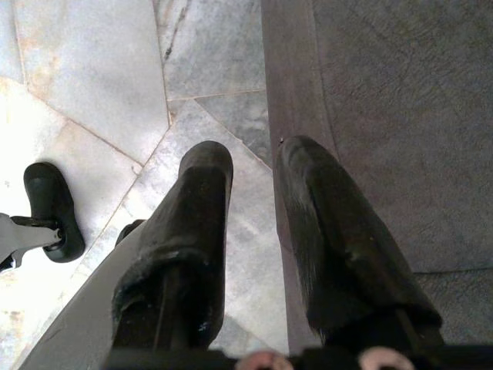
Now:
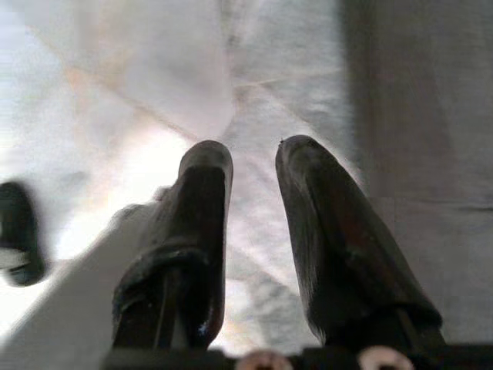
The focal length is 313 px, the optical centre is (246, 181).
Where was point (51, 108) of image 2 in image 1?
out of view
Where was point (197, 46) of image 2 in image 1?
[130, 58]
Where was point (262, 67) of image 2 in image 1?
[197, 82]
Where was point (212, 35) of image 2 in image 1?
[146, 47]
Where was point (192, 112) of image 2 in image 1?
[124, 126]
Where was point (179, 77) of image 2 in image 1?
[112, 89]
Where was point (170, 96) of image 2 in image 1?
[102, 109]
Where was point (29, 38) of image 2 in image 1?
out of view
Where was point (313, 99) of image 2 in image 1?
[250, 116]
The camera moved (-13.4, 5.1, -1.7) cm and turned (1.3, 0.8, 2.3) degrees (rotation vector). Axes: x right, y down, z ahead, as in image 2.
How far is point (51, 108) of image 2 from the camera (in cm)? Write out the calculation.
In image 1: out of view, so can't triangulate
Depth ≈ 57.0 cm
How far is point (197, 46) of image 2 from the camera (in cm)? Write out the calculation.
In image 1: (130, 58)
Lens distortion: small
Without the rotation = (130, 58) rotated by (-1.3, -0.8, -2.3) degrees = (121, 70)
Shift in x = 121 - 197 = -76 px
Pixels from centre = 121 - 246 = -125 px
Depth = (focal length * move right - pixels from centre * move ahead) / shift = (313 * (-13.4) - (-125) * (-1.7)) / (-76) = (-4194.2 - 212.5) / (-76) = -4406.7 / (-76) = 58.0 cm
